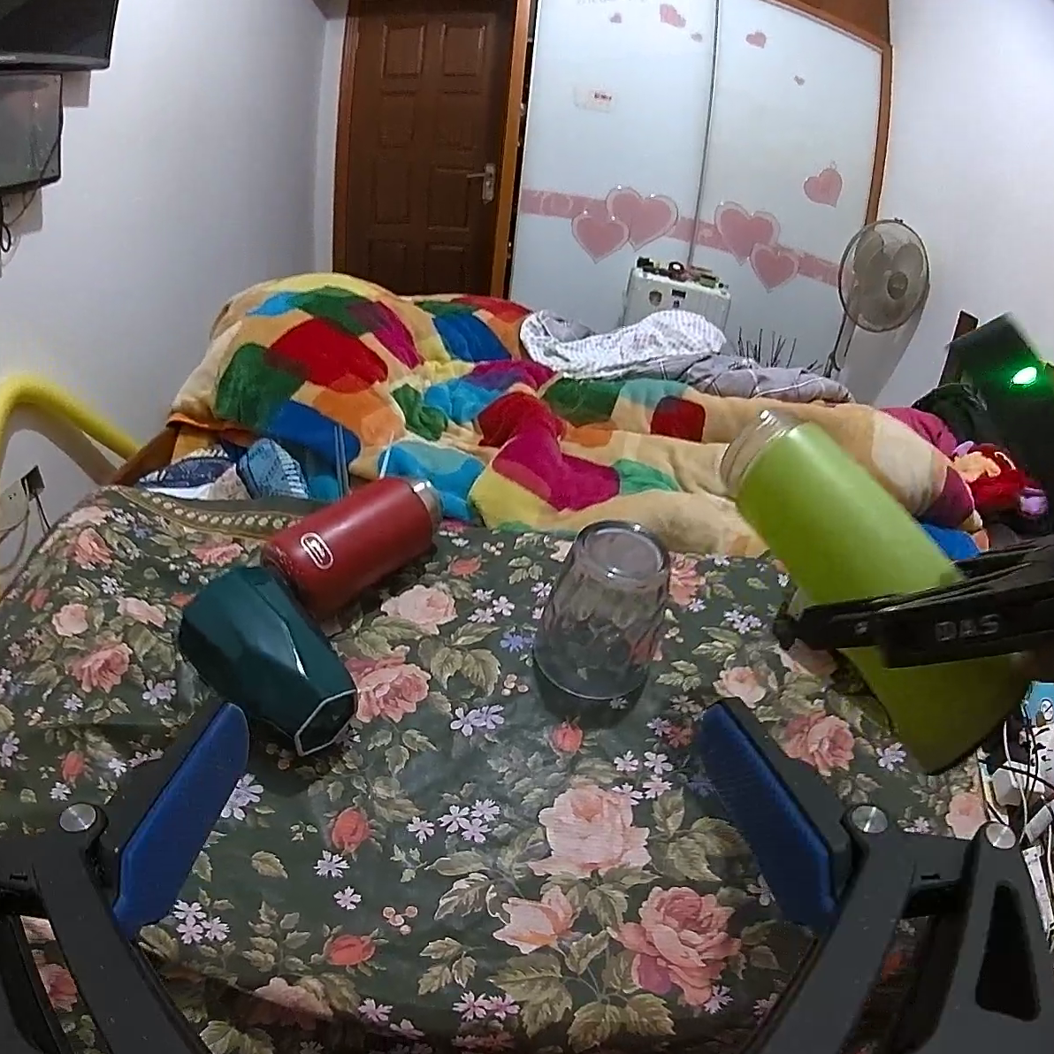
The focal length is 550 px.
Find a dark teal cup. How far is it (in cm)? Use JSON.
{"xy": [269, 669], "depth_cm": 24.1}
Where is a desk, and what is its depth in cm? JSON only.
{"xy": [561, 828], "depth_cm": 24.1}
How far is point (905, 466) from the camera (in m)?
0.603
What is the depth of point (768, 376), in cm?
78.7
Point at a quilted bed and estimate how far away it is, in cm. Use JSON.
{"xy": [473, 403], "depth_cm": 82.0}
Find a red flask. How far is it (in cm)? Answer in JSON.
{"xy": [353, 559], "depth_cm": 32.8}
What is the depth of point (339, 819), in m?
0.240
